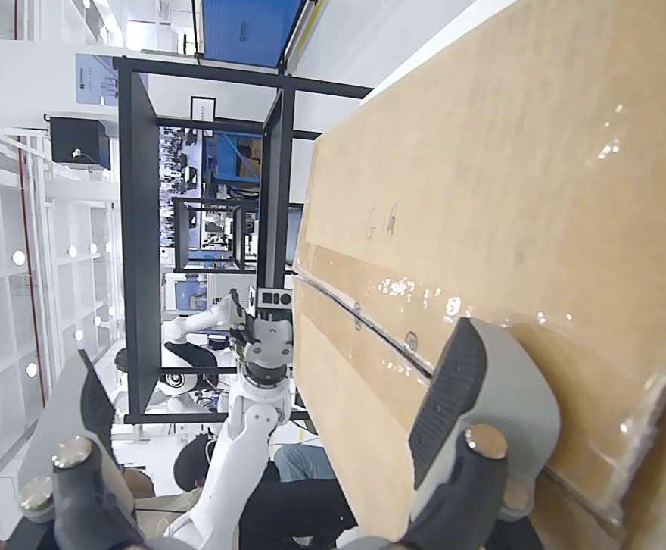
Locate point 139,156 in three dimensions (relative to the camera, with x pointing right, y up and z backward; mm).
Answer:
(-440, 263, -805)

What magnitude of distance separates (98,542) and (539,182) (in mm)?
124

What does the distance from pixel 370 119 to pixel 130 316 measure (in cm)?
73.3

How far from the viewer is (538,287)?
0.319 feet

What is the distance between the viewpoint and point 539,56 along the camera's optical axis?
105 mm

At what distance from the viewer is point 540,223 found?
3.90 inches

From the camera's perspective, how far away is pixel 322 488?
1.08 metres

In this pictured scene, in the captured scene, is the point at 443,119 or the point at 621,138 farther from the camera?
the point at 443,119

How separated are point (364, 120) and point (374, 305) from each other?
11.7cm

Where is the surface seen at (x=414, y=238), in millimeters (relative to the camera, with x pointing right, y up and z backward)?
(34, 13, -162)

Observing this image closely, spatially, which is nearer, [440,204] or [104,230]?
[440,204]

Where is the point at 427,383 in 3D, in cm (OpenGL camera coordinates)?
(3.6, -4.3, -14.1)

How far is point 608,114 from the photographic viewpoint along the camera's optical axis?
8.4cm

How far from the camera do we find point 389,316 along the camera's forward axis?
0.18 m

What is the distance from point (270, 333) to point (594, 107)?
1.425ft

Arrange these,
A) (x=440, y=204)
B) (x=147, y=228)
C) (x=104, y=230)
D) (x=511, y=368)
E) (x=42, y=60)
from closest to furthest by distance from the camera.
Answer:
(x=511, y=368) → (x=440, y=204) → (x=147, y=228) → (x=42, y=60) → (x=104, y=230)

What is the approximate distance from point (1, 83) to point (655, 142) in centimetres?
415.8

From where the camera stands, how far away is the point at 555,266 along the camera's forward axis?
9.3 cm

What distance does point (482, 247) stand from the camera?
11.9 centimetres

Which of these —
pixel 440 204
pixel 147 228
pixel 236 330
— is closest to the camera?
pixel 440 204

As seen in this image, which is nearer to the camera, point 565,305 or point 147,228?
point 565,305

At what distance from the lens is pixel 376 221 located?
20.1 cm

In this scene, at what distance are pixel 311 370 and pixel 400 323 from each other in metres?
0.17
